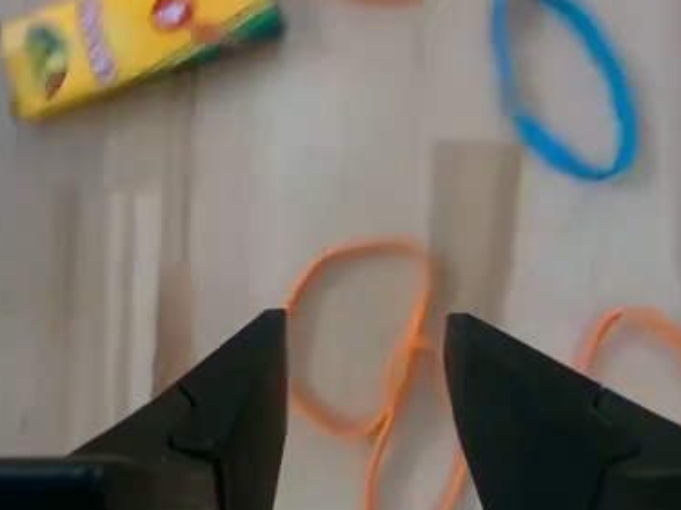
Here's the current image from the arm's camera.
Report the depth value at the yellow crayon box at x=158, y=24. Around 20 centimeters.
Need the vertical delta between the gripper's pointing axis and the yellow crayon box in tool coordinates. 6 centimeters up.
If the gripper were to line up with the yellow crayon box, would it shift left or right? Left.
